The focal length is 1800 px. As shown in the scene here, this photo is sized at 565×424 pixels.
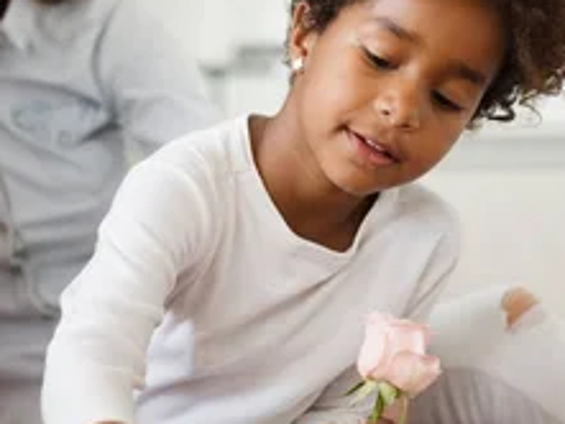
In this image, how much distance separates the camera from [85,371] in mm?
1330

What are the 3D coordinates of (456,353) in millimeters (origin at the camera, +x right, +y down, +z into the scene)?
(180, 147, 1879)

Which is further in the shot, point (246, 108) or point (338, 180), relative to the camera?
point (246, 108)

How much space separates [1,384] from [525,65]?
32.0 inches

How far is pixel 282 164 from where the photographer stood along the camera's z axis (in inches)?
65.4

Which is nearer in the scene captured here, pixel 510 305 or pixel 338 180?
pixel 338 180

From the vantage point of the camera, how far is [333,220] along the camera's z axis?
1.70 meters

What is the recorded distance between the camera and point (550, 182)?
2.71 metres

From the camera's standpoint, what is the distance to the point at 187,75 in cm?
213

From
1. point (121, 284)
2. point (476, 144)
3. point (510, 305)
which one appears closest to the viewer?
point (121, 284)

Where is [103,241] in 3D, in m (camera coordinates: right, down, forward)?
(-0.15, 0.03, 1.53)

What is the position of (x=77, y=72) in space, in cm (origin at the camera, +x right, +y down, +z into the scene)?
(-24, -16, 210)

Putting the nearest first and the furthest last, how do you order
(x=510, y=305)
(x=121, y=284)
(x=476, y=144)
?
1. (x=121, y=284)
2. (x=510, y=305)
3. (x=476, y=144)

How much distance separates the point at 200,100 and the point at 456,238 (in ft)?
1.48

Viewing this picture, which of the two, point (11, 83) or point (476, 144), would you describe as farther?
point (476, 144)

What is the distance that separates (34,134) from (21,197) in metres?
0.08

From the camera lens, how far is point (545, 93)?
173 cm

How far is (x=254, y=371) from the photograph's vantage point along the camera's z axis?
5.47 ft

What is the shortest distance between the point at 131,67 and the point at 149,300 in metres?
0.69

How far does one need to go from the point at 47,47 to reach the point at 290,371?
63 cm

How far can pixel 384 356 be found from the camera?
1284 millimetres

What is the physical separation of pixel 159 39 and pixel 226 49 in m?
0.77

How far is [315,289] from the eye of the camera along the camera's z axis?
1.67 meters
